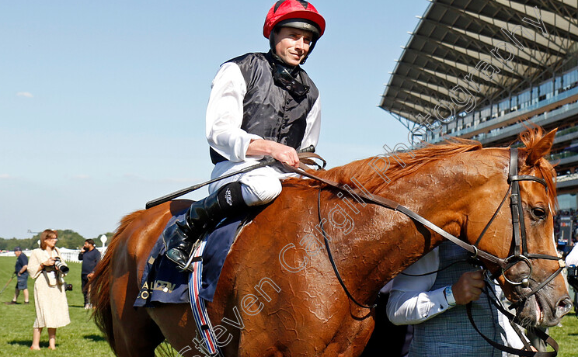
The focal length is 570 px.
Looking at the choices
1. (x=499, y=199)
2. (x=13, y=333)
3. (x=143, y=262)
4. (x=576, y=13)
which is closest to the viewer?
(x=499, y=199)

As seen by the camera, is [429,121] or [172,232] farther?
[429,121]

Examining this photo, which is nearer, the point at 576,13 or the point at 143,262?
the point at 143,262

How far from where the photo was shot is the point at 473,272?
8.12 feet

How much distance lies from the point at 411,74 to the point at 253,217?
36.2 meters

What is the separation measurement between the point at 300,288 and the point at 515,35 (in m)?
32.9

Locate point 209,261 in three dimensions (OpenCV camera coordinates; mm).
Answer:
(-374, 389, 2686)

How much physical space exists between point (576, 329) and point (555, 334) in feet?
2.26

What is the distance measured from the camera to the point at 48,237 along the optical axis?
10.3 metres

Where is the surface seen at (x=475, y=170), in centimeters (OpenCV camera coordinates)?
(77, -3, 235)

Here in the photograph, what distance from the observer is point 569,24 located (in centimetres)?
2917

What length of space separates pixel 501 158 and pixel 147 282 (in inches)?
75.0

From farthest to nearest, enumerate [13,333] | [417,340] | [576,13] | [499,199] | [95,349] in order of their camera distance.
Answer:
[576,13] > [13,333] > [95,349] > [417,340] > [499,199]

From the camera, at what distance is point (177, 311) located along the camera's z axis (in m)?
2.88

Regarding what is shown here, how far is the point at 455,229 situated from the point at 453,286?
304 mm

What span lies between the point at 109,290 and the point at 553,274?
2.90m

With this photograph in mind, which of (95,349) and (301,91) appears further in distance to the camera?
(95,349)

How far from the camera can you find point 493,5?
28409 mm

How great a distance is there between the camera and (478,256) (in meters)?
2.31

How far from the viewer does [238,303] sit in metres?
2.51

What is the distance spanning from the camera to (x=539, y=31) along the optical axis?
30.4 metres

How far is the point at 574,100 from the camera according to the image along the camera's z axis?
112ft

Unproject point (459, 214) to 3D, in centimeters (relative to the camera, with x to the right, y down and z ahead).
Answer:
(71, 15, 237)
